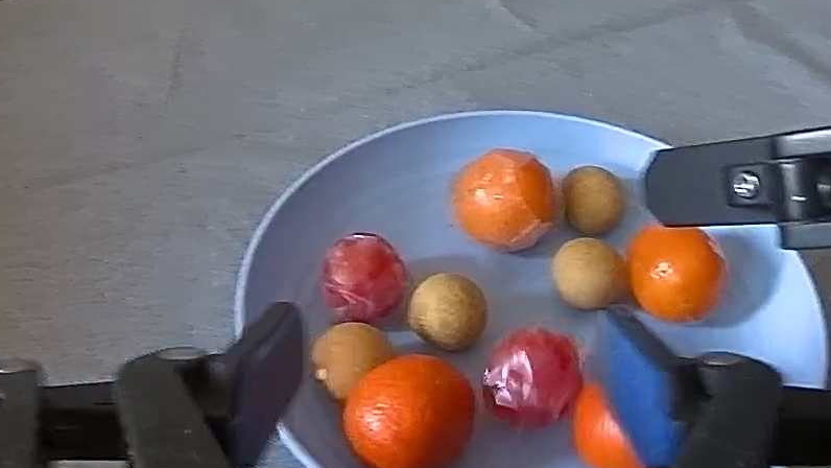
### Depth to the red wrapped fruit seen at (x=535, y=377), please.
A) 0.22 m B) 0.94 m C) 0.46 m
A

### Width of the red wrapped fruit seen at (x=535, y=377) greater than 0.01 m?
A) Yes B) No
A

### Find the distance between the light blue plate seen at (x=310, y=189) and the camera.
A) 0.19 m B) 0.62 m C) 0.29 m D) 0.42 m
C

